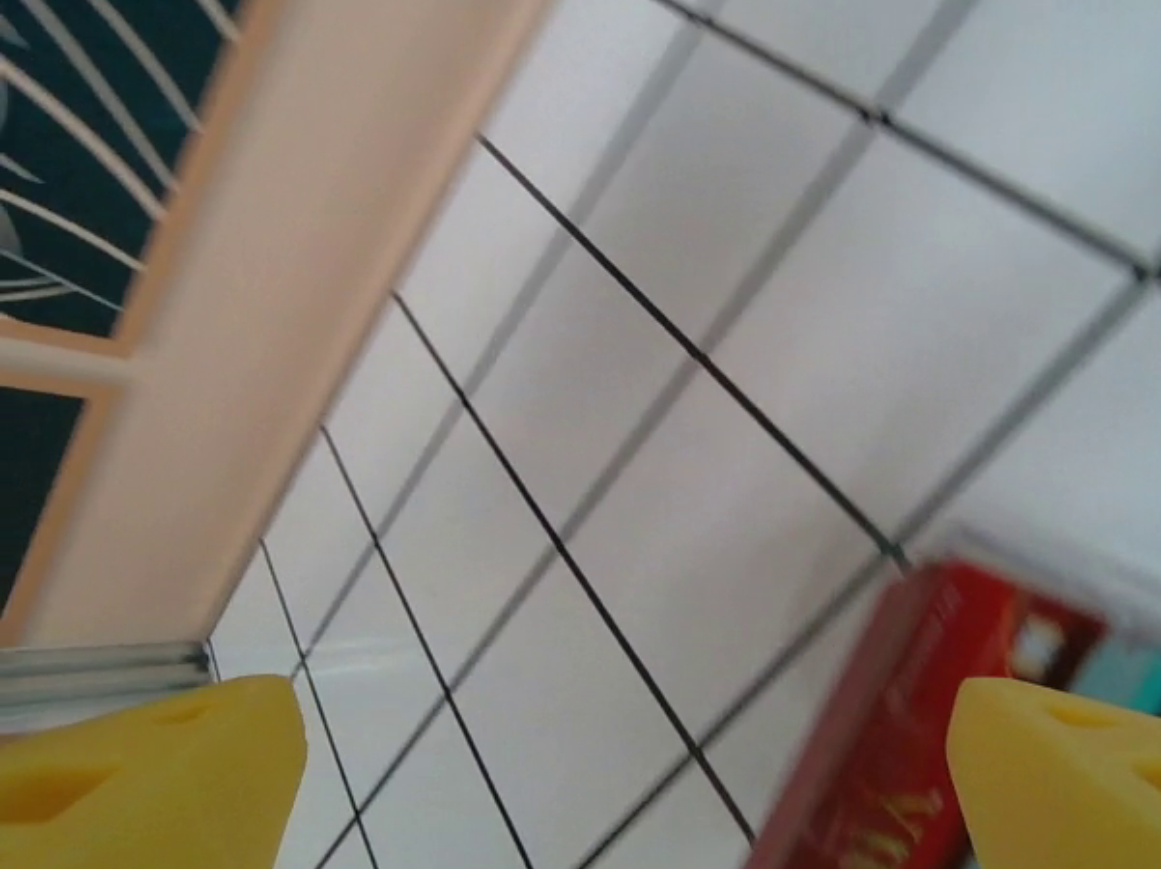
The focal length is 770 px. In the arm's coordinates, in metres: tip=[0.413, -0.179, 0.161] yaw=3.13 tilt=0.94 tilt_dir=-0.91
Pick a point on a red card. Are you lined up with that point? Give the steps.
Red card: pixel (908, 740)
Spot straight below the gripper: (886, 671)
Error right in the picture ≈ 0.003 m
Error up in the picture ≈ -0.013 m
Picture right, in the arm's axes = (cos(yaw), sin(yaw)) = (cos(3.13), sin(3.13)) = (-1.000, 0.012)
Picture up, in the arm's axes = (-sin(yaw), cos(yaw)) = (-0.012, -1.000)
Move = error right · picture right + error up · picture up = 0.003 · (-1.000, 0.012) + (-0.013) · (-0.012, -1.000) = (-0.003, 0.013) m
New position = tip + move = (0.413, -0.179) + (-0.003, 0.013) = (0.410, -0.166) m
Distance to move = √((-0.003)² + 0.013²) = 0.013 m
Lined up (within 0.02 m)? 0.013 < 0.02, so yes
